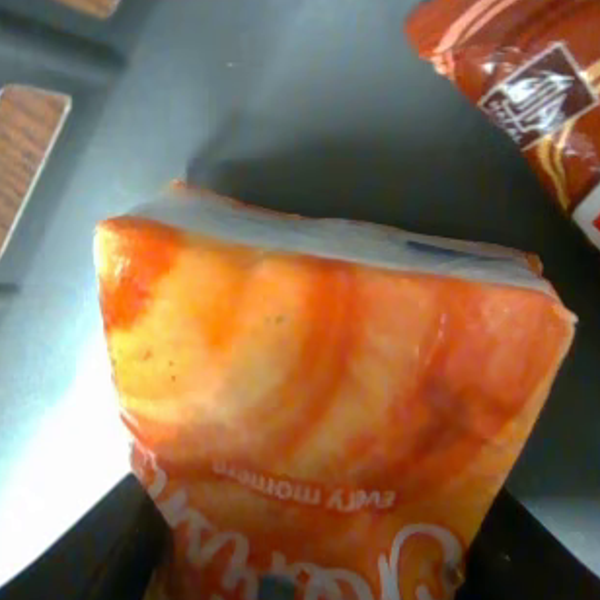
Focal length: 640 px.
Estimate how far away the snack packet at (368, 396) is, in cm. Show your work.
Real size ≈ 4.8 cm
Endpoints: (118, 399), (545, 395)
Size in the image = √((545 - 118)² + (399 - 395)²) = 427 px
Distance = focal length × real size / size in the image = 640 × 4.8 / 427 = 7.2 cm
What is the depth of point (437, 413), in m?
0.068
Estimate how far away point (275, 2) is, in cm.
9.6
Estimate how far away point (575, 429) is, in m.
0.096
